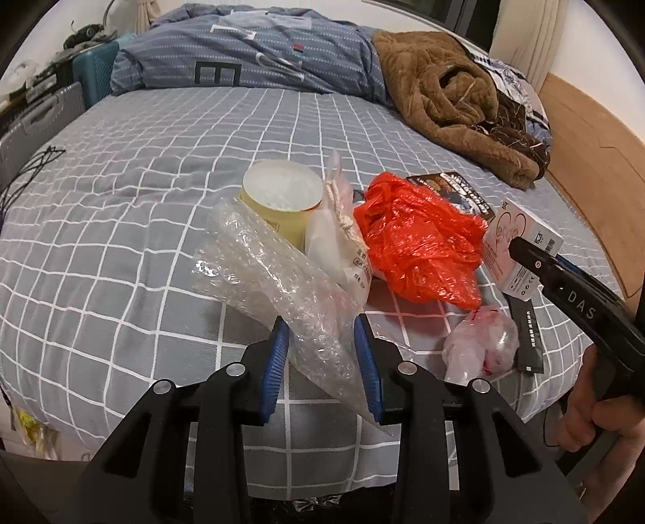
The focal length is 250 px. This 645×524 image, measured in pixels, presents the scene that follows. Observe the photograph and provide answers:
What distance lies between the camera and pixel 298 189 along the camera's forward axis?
184mm

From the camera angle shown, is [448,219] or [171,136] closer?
[448,219]

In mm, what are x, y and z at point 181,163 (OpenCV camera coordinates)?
(-188, -138, 279)

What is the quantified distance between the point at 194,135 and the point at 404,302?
40.4cm

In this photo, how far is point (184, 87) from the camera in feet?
1.805

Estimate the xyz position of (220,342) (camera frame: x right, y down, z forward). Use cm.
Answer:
(-7.1, 5.4, 16.0)

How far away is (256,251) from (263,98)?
2.024 ft

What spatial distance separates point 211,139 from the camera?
332 millimetres

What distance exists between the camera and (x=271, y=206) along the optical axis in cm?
16.8

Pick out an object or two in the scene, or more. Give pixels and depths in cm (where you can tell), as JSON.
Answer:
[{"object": "clear bubble wrap bag", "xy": [282, 282]}, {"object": "crumpled red plastic bag", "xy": [419, 246], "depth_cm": 17.0}, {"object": "yellow paper cup", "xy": [278, 206], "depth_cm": 17.0}, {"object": "big bed", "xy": [121, 210], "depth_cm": 21.5}]

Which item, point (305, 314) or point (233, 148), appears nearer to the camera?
point (305, 314)

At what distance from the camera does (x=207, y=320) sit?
166mm

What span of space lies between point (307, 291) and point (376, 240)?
0.092 meters

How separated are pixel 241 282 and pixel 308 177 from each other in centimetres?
12.1

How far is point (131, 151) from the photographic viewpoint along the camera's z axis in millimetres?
286

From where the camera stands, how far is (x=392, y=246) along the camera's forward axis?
176 millimetres

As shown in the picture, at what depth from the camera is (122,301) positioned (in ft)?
0.520

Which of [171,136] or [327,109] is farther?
[327,109]
